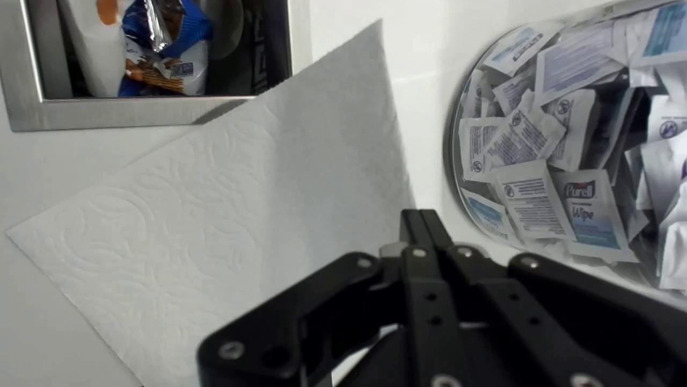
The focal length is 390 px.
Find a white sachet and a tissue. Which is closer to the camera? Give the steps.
White sachet: pixel (523, 184), depth ~ 28.9 cm
Tissue: pixel (132, 264), depth ~ 25.0 cm
Comparison: 25.0 < 28.9
Closer: tissue
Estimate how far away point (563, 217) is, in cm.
26.9
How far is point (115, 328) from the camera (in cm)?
25.5
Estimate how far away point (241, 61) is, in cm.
46.1
